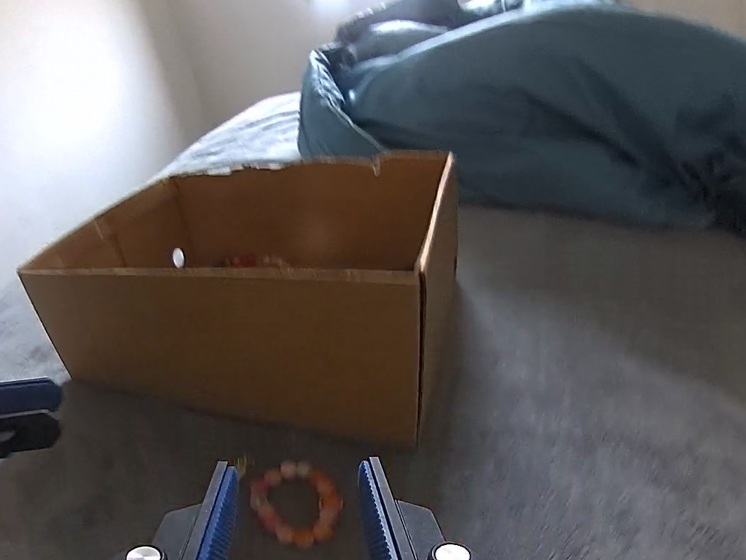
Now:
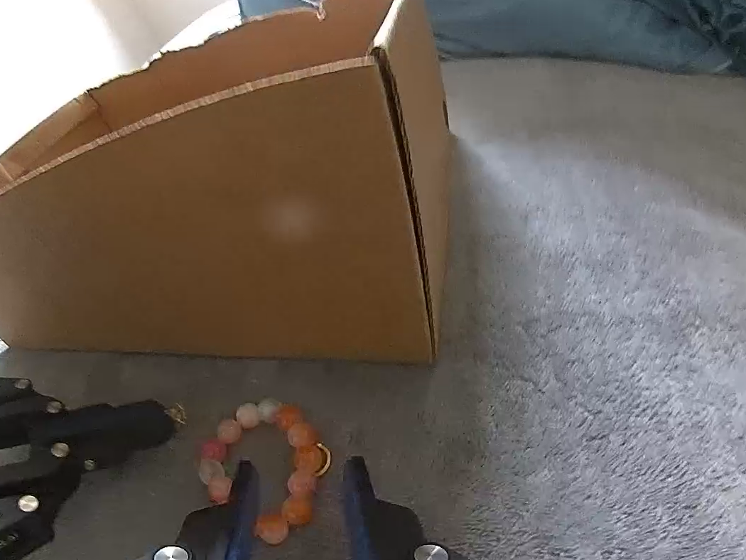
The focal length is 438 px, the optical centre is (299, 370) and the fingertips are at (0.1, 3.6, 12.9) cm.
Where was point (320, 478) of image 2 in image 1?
[334, 511]
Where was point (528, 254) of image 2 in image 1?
[493, 382]
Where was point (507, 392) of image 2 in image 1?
[460, 474]
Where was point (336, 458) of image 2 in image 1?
[348, 501]
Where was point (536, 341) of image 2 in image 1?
[486, 444]
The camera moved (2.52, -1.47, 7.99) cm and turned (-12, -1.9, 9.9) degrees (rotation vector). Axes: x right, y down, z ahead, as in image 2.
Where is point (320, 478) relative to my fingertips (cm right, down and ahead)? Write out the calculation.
Same point in image 1: (334, 511)
Lens distortion: small
Corrected for the turn = (334, 511) rotated by (12, 1.9, -9.9) degrees = (362, 407)
Shift in y = 407 − 478 = -71 px
Pixels from centre = 407 − 370 = 37 px
Depth = (focal length × move down − pixels from centre × move ahead) ÷ shift = (438 × (-1.47) − 37 × 7.99) ÷ (-71) = (-643.86 − 295.63) ÷ (-71) = -939.49 ÷ (-71) = 13.2 cm
Right of the camera = (x − centre x) × depth ÷ focal length = (320 − 299) × 13.2 ÷ 438 = 0.6 cm
Down from the camera = (y − centre y) × depth ÷ focal length = (478 − 370) × 13.2 ÷ 438 = 3.3 cm
Offset = (right, down, depth) − fingertips = (0.6, 3.3, 13.2) − (0.1, 3.6, 12.9) = (0.5, -0.3, 0.3) cm
Between the fingers? yes
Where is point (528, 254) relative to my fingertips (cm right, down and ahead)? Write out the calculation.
Same point in image 1: (493, 382)
Lens distortion: too large to triangulate
Depth by eye ≈ 17.2 cm
Right of the camera ≈ 10.3 cm
Down from the camera ≈ -5.2 cm
Offset = (right, down, depth) − fingertips = (10.3, -5.2, 17.2) − (0.1, 3.6, 12.9) = (10.2, -8.8, 4.3) cm
Between the fingers? no
